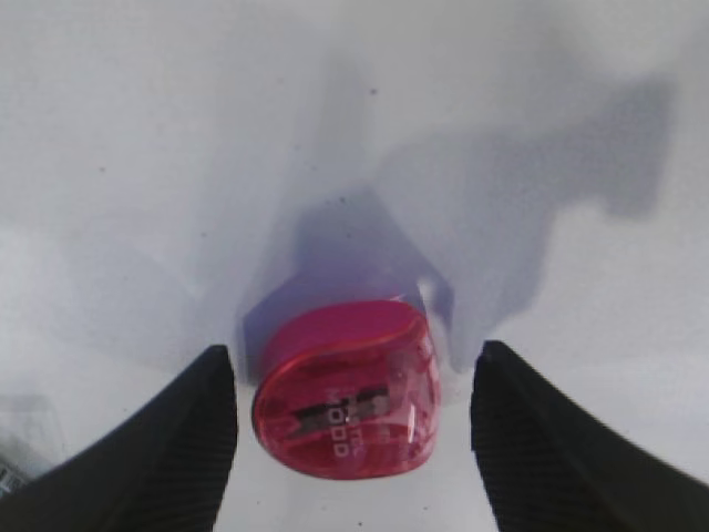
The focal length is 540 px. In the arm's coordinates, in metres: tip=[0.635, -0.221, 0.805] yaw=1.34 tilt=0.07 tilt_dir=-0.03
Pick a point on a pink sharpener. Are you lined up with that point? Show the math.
Pink sharpener: at (345, 403)
Where the gripper would land: (351, 359)
Gap right in the image ≈ -0.001 m
Gap up in the image ≈ -0.004 m
Image right, in the arm's axes = (cos(yaw), sin(yaw)) = (cos(1.34), sin(1.34)) = (0.229, 0.973)
Image up, in the arm's axes = (-sin(yaw), cos(yaw)) = (-0.973, 0.229)
Move = gap right · image right + gap up · image up = -0.001 · (0.229, 0.973) + (-0.004) · (-0.973, 0.229) = (0.004, -0.002) m
Target = tip + move = (0.635, -0.221) + (0.004, -0.002) = (0.639, -0.223) m
Length of the move = √(0.004² + (-0.002)²) = 0.004 m
Lined up (within 0.02 m)? 0.004 < 0.02, so yes
